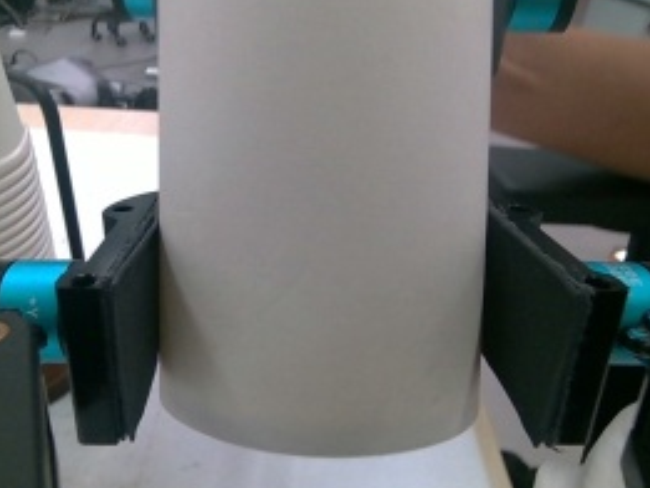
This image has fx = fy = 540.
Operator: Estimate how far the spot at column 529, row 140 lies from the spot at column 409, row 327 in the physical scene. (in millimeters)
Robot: Approx. 282 millimeters
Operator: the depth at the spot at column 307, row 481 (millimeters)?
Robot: Approx. 222 millimeters
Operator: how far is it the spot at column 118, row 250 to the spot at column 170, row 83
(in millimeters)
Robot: Approx. 27 millimeters
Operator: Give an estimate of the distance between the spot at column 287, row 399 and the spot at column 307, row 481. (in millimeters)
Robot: Approx. 158 millimeters
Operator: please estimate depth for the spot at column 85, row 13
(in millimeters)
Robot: Approx. 3331 millimeters
